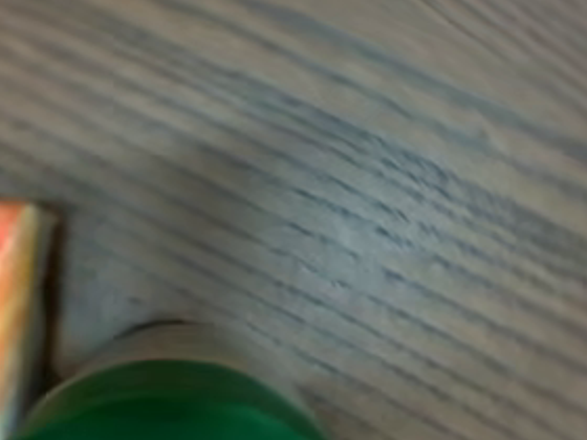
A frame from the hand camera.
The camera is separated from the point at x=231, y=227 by 17.7 cm.
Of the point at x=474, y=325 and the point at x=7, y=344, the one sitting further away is the point at x=474, y=325.
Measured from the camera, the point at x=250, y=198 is 17.8 cm away.
